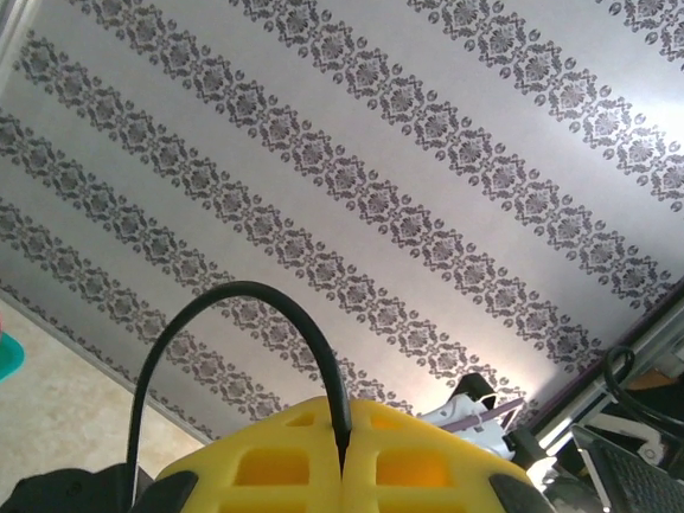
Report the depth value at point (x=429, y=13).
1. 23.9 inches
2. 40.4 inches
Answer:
1
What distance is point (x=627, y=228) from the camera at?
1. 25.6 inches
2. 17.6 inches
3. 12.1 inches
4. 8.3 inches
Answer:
1
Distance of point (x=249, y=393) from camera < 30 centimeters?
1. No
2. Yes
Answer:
1
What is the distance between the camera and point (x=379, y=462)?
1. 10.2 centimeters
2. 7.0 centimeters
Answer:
2
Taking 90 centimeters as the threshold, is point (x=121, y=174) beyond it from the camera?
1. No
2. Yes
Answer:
1
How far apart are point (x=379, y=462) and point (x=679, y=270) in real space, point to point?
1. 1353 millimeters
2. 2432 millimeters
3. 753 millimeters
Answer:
3
